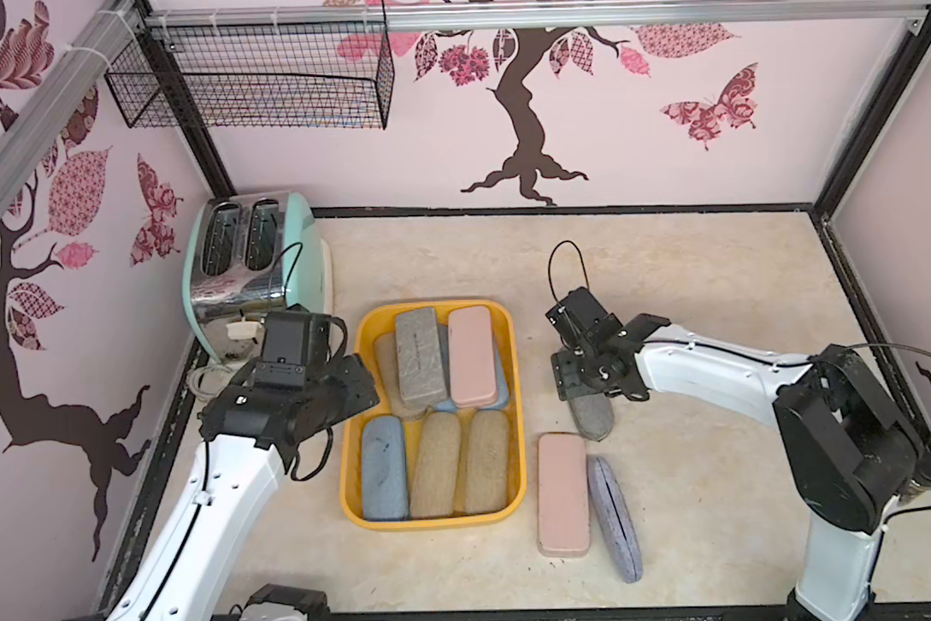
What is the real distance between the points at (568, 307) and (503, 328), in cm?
25.5
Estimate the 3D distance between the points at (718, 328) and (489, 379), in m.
0.42
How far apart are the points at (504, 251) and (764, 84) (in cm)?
55.1
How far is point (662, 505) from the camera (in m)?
0.87
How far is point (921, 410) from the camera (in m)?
1.01
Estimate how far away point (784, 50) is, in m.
1.05
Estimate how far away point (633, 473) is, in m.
0.90
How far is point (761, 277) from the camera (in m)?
1.14
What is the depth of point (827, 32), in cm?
102.4
